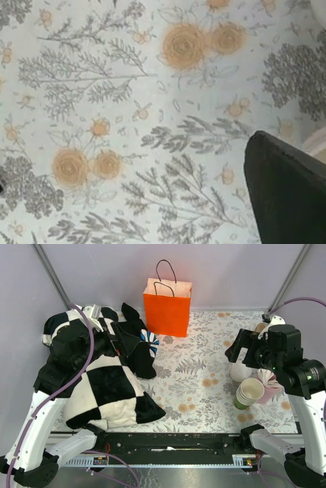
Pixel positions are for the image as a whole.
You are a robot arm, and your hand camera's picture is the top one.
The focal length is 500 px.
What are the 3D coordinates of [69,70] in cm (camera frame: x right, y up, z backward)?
(-9.9, 5.4, -51.4)

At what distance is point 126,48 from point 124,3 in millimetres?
46

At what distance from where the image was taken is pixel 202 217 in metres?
0.49

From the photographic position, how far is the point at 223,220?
0.48 m

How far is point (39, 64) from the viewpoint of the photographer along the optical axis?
522 millimetres

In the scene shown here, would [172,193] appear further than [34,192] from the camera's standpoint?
No

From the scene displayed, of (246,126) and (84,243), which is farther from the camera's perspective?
(84,243)

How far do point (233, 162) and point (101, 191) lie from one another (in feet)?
0.45

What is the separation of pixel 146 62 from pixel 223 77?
77 millimetres

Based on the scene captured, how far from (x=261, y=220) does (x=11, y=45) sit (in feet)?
1.47

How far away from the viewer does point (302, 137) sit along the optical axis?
462 mm

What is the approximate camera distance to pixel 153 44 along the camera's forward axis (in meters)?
0.49

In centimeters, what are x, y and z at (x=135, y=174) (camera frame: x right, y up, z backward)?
(-2.9, -5.2, -50.2)

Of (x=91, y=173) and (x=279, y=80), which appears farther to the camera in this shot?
(x=91, y=173)

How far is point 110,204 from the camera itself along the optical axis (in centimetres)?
50.9

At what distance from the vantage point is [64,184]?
521mm

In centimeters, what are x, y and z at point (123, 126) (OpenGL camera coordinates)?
(-4.1, -0.4, -50.3)

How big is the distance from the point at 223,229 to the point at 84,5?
0.26 metres

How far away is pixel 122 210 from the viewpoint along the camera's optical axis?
0.51m

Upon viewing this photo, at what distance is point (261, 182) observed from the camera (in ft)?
0.46

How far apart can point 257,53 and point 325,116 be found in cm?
8.1
